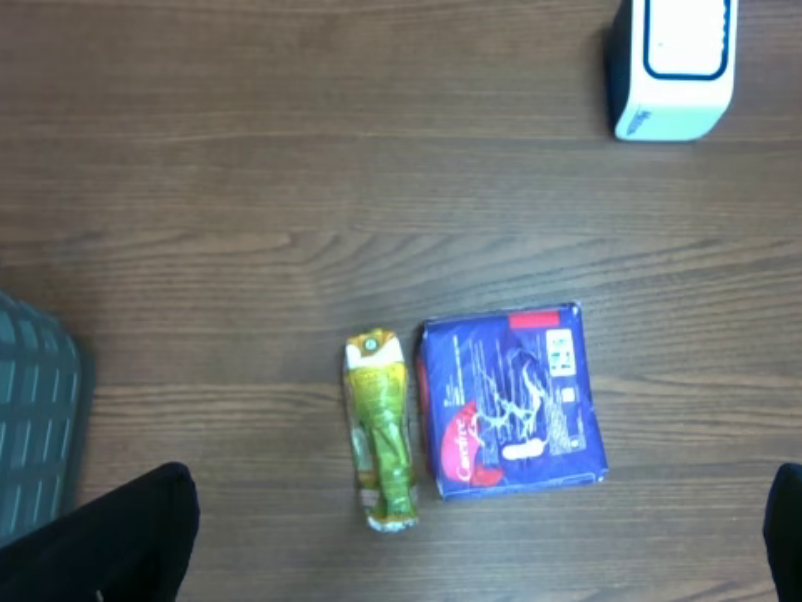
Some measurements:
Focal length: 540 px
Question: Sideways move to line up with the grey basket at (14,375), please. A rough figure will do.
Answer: My estimate is 0.27 meters to the left.

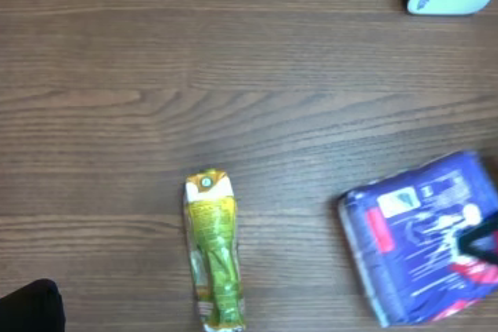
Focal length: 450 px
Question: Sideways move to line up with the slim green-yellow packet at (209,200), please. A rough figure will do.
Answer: My estimate is 0.07 meters to the left.

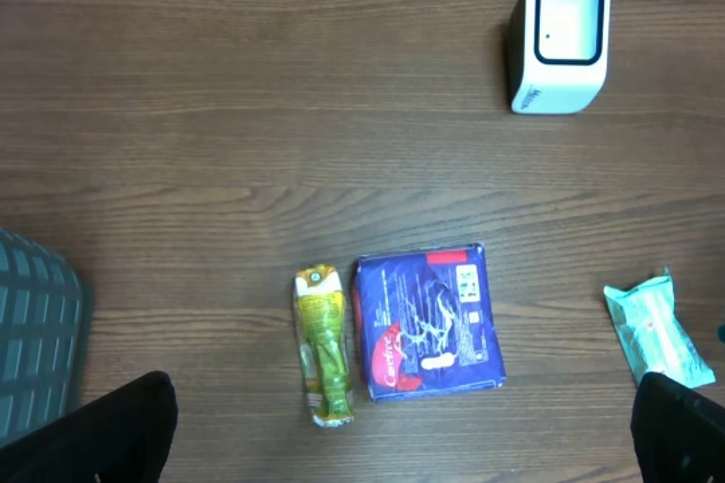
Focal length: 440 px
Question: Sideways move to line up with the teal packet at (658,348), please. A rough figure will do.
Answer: My estimate is 0.25 meters to the right.

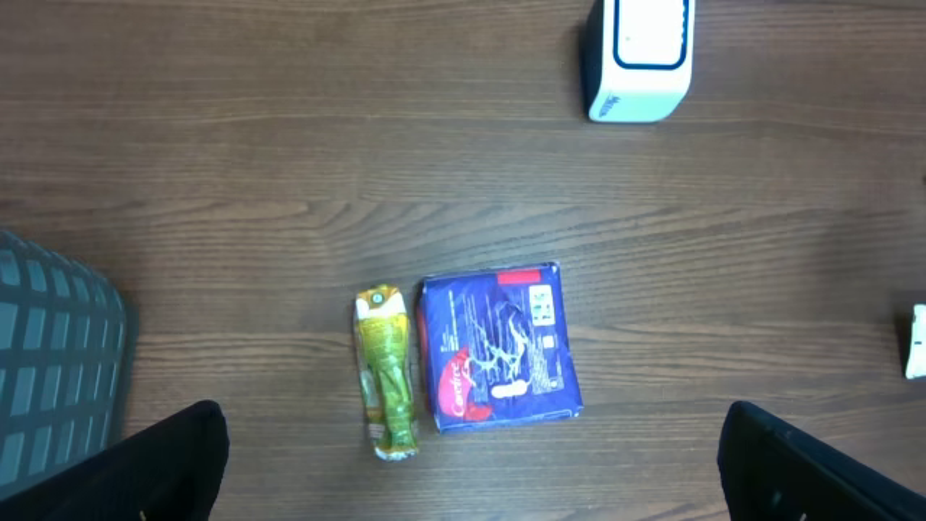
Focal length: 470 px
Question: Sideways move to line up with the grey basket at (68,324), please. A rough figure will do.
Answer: My estimate is 0.27 meters to the left.

